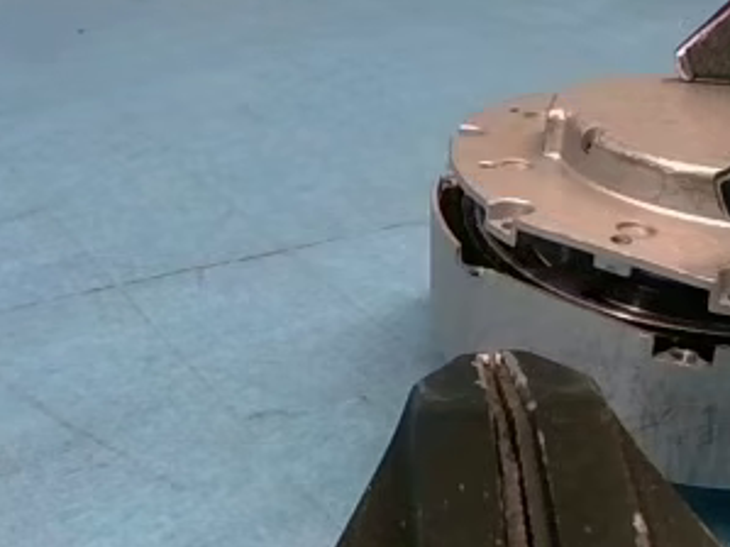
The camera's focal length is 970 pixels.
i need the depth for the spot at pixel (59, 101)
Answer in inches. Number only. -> 11.6
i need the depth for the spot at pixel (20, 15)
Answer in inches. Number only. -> 14.7
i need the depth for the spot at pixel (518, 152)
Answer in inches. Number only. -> 6.1
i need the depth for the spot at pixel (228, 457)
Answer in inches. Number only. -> 6.2
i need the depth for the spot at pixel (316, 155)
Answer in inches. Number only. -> 10.1
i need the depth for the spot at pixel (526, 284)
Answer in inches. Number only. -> 5.3
